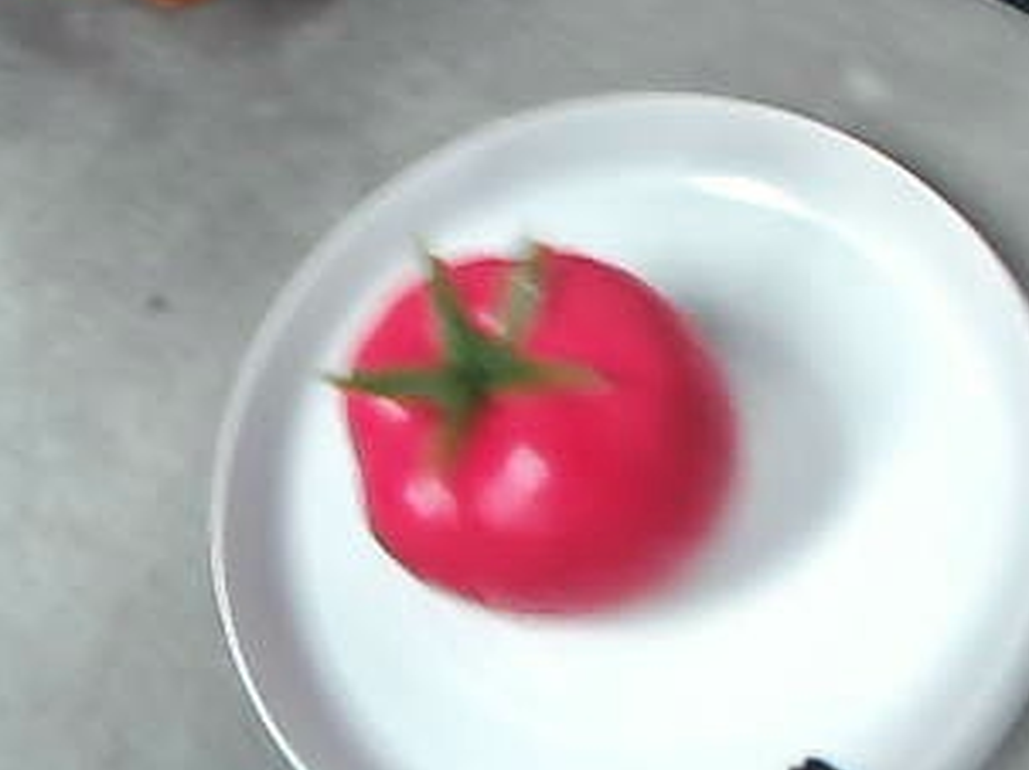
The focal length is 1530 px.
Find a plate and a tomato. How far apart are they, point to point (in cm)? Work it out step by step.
Plate: at (894, 621), depth ≈ 31.6 cm
Tomato: at (543, 434), depth ≈ 29.2 cm
Gap in the image plane ≈ 8.4 cm
Depth gap = 31.6 - 29.2 = 2.4 cm
Straight-line distance = √(gap in the image plane² + depth gap²) = √(8.4² + 2.4²) = 8.7 cm
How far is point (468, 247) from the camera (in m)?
0.38
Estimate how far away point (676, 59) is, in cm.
38.5
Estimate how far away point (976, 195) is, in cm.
34.5
